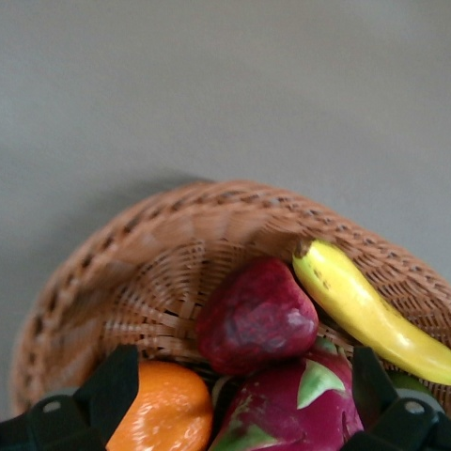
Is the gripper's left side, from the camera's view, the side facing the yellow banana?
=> no
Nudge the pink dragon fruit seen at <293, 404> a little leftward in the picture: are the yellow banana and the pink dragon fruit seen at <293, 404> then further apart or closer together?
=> further apart
